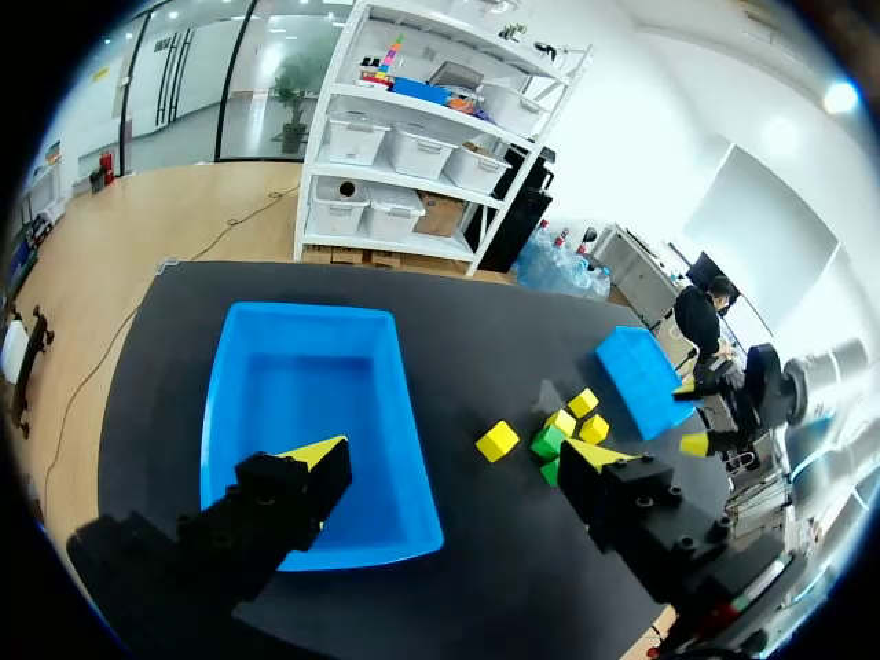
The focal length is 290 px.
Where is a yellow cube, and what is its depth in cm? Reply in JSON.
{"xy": [499, 440], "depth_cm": 29.2}
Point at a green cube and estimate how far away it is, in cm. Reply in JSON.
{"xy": [547, 440], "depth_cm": 31.6}
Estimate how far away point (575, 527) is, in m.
0.276
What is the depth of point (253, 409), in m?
0.228
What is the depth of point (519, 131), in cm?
121.3
